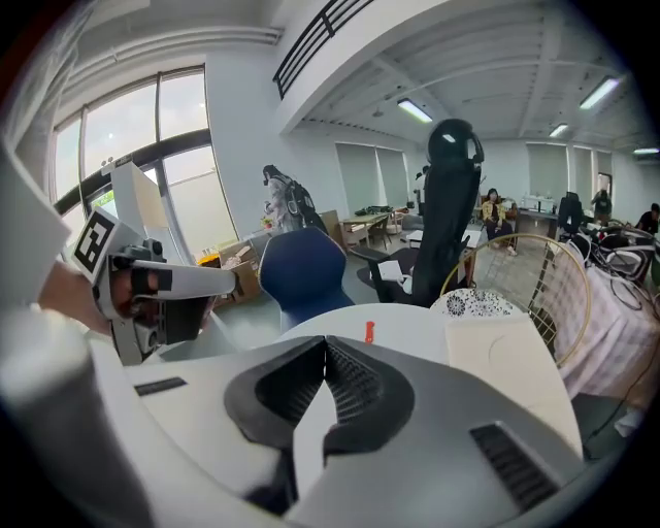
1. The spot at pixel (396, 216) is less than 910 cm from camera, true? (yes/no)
Yes.
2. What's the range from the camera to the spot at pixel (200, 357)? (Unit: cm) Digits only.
109.9
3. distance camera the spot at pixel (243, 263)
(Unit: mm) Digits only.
1799
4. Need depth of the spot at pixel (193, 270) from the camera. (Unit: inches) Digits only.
4.6
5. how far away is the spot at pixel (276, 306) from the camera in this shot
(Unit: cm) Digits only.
169.3
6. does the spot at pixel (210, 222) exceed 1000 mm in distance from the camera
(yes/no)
Yes.
